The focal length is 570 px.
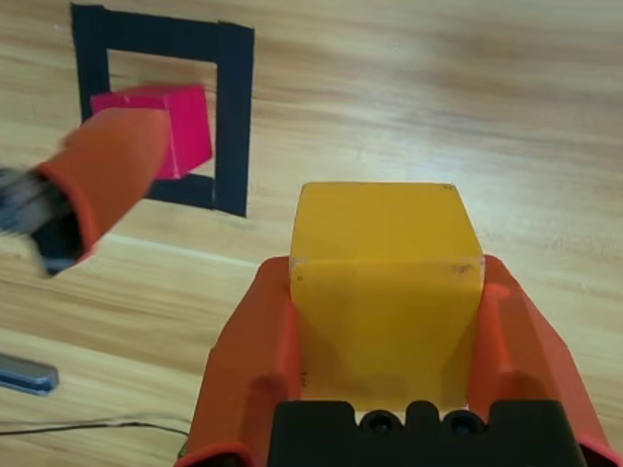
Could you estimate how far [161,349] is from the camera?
385mm

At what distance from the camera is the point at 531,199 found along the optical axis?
0.922ft

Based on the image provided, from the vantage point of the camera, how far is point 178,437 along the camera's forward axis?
412 mm

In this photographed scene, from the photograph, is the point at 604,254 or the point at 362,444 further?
the point at 604,254

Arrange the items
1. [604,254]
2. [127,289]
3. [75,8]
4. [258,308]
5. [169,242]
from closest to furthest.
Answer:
[258,308] < [604,254] < [75,8] < [169,242] < [127,289]

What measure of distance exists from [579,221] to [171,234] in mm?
229

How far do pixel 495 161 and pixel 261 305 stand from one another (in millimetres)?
194

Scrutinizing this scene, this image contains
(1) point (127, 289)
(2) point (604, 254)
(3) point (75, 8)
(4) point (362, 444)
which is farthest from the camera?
(1) point (127, 289)

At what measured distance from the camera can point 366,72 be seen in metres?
0.281

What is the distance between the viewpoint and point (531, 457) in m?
0.071

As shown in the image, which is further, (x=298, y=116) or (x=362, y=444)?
(x=298, y=116)

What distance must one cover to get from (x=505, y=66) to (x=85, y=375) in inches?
13.48

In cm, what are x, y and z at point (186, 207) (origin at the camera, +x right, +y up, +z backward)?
(-7.2, 1.5, -33.8)

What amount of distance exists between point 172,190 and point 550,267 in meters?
0.214

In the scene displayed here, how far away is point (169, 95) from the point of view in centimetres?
28.2

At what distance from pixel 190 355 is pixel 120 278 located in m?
0.067

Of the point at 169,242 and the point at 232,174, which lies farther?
the point at 169,242

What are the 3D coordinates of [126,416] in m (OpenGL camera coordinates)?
(-0.132, -0.132, -0.418)

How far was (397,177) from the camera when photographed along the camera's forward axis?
297 millimetres

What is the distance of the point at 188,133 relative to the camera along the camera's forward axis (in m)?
0.295

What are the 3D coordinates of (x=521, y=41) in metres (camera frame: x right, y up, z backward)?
(0.096, 0.088, -0.256)

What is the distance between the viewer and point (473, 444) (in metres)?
0.074

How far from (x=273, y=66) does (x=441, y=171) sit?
100 millimetres
